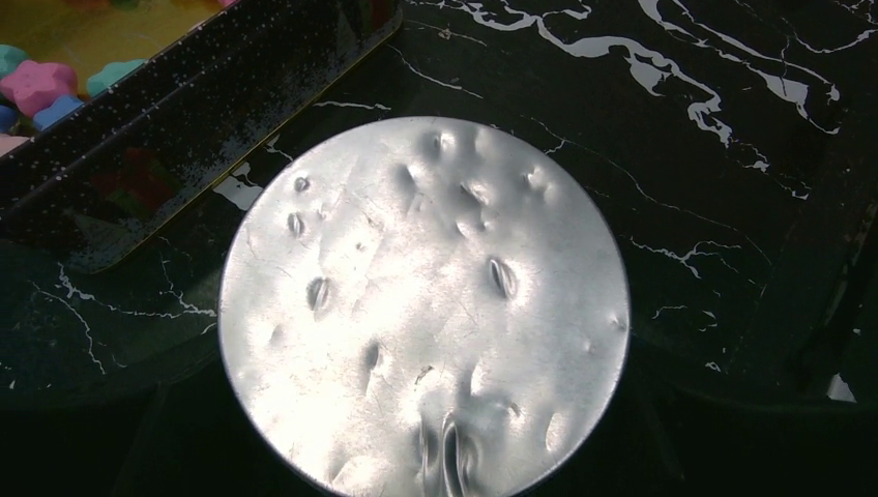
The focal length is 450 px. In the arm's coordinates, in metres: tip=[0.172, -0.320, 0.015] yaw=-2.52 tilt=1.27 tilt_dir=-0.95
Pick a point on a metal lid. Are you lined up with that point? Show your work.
Metal lid: pixel (425, 290)
Spot straight below the gripper: (423, 306)
Error right in the picture ~ 0.000 m
Error up in the picture ~ -0.014 m (measured in the arm's xy plane; from this camera angle, the point appears above the landing spot)
Picture right, in the arm's axes = (cos(yaw), sin(yaw)) = (cos(-2.52), sin(-2.52)) = (-0.813, -0.582)
Picture up, in the arm's axes = (-sin(yaw), cos(yaw)) = (0.582, -0.813)
Move = error right * picture right + error up * picture up = 0.000 * (-0.813, -0.582) + (-0.014) * (0.582, -0.813) = (-0.008, 0.011) m
New position = tip + move = (0.172, -0.320) + (-0.008, 0.011) = (0.164, -0.309) m
Length of the move = sqrt((-0.008)**2 + 0.011**2) = 0.014 m
Lined up (within 0.02 m)? 0.014 < 0.02, so yes
